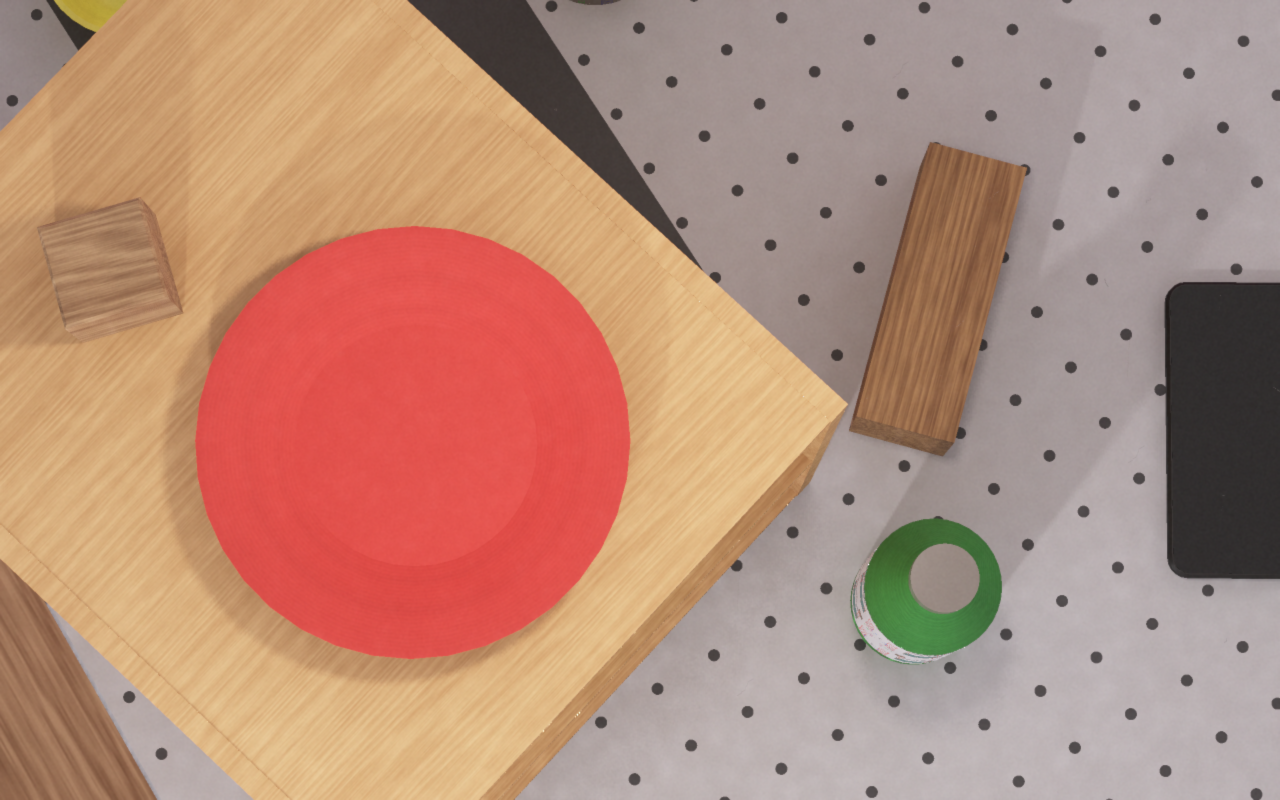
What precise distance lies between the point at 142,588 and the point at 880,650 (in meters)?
0.427

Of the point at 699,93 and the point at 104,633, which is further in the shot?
the point at 699,93

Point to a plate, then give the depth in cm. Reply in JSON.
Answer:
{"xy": [412, 442], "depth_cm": 125.7}

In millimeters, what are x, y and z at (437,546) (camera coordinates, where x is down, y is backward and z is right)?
(57, -1252, -79)

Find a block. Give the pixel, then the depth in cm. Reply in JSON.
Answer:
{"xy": [938, 299], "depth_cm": 153.0}

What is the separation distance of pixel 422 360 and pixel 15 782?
1287mm

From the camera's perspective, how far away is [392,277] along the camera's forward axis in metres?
1.256

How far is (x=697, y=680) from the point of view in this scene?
61.89 inches

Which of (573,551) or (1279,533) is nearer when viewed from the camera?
(573,551)

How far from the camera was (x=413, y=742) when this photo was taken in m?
1.247

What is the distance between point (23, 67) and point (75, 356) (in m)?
0.386

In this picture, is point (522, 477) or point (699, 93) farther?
point (699, 93)

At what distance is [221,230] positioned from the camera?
1272 mm

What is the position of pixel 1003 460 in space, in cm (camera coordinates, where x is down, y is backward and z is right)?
(3.0, -158.4, 17.9)

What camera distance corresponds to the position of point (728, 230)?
1.599 metres

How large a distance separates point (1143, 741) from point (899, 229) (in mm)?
279

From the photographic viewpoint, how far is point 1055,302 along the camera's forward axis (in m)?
1.593

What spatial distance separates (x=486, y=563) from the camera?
4.094ft

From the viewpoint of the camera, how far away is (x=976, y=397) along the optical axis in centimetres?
158.8
